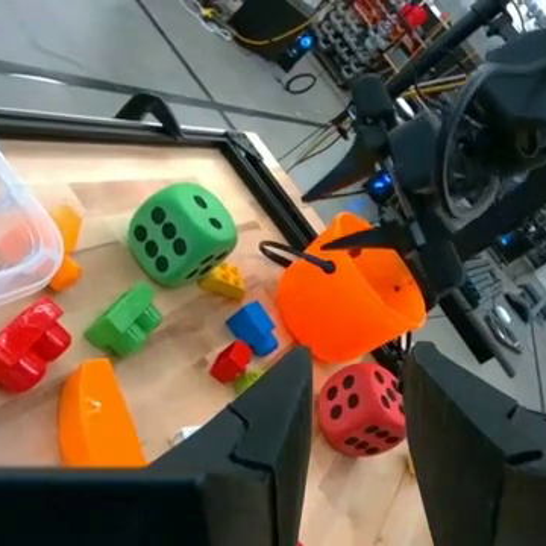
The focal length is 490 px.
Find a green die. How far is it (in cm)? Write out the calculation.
Location: (181, 241)
Edge pixels: (144, 270), (216, 198)
Size in pixels = √((216 − 144)² + (270 − 198)²) = 102 px
Physical size ≈ 10.4 cm
Distance = focal length × physical size ÷ size in pixels = 490 × 10.4 ÷ 102 = 50.0 cm
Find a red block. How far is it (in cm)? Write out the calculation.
Location: (9, 364)
Edge pixels: (3, 329), (44, 374)
Size in pixels = √((44 − 3)² + (374 − 329)²) = 61 px
Physical size ≈ 3.9 cm
Distance = focal length × physical size ÷ size in pixels = 490 × 3.9 ÷ 61 = 31.3 cm
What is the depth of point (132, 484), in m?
0.035
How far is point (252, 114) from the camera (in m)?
3.870
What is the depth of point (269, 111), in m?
4.205
